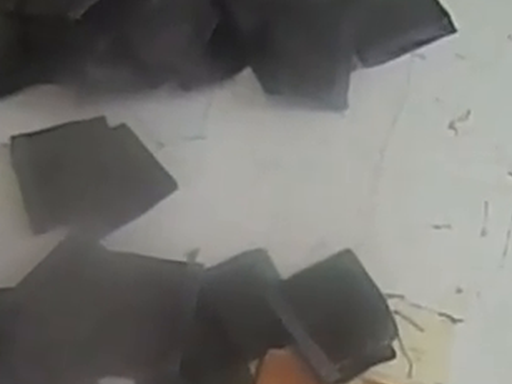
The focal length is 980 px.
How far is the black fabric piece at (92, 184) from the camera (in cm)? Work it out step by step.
Endpoints: (15, 176), (173, 178)
Physical span: about 7.5 cm
Apparent span = sqrt((173 - 15)^2 + (178 - 176)^2) = 158 px
Depth = focal length * physical span / apparent span = 980 * 7.5 / 158 = 46.5 cm
